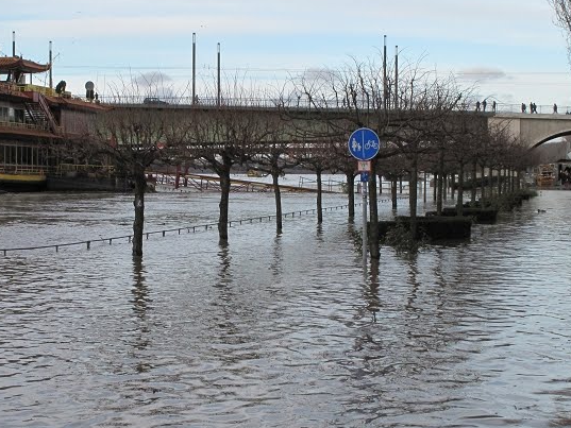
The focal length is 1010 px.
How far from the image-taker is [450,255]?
25.0 metres

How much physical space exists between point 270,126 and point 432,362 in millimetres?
33823

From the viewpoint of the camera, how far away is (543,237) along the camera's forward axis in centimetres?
3272

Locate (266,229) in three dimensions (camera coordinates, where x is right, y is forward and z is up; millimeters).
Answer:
(-698, 36740, -581)

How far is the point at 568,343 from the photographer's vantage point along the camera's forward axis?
484 inches

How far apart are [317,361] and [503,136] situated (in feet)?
182

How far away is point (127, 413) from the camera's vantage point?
8.72 metres

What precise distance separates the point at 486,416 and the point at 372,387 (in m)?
1.47

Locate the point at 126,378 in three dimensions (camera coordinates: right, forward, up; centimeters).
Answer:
(-162, 1020, -167)

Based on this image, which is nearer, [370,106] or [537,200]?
[370,106]

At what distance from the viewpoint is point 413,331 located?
13136 millimetres

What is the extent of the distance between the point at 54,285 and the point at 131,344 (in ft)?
22.7

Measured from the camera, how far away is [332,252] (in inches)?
1039

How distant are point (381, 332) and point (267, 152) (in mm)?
23345

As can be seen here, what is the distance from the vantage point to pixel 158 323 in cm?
1391

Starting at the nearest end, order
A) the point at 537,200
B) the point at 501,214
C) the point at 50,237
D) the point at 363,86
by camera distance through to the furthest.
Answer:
the point at 363,86, the point at 50,237, the point at 501,214, the point at 537,200

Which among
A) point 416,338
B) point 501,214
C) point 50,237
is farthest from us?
point 501,214

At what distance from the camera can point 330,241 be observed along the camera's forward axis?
3054cm

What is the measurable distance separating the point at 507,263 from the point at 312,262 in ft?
14.5

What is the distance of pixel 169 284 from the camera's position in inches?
740

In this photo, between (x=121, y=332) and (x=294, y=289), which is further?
(x=294, y=289)

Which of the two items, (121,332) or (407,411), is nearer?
(407,411)

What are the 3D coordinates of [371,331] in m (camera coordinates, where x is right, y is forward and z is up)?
(1.12, 13.12, -1.53)
